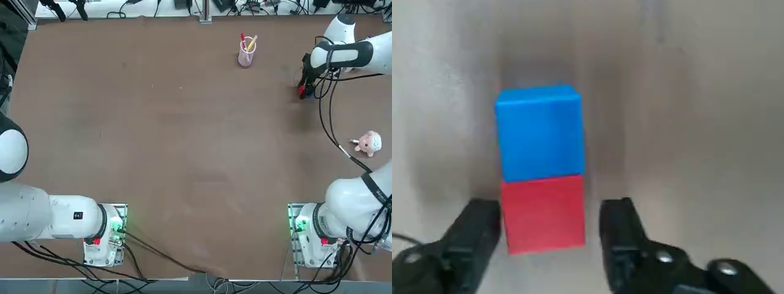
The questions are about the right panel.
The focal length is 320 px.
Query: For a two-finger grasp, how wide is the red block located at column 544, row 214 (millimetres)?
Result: 35 millimetres
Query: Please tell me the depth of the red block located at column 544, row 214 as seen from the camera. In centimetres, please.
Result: 13.7 centimetres
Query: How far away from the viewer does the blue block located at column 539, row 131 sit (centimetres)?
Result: 12.8 centimetres
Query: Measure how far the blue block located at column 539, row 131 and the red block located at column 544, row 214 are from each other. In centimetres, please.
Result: 3.8 centimetres
